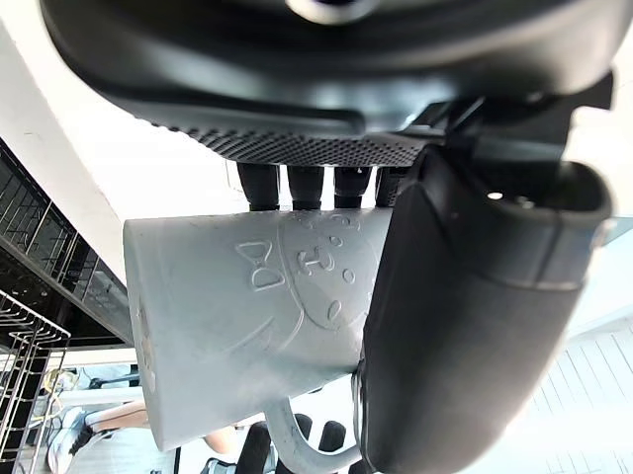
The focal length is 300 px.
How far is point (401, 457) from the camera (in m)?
0.07
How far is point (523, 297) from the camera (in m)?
0.05
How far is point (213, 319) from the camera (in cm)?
8.6
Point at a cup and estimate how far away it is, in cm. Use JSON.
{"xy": [246, 326], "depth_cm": 8.9}
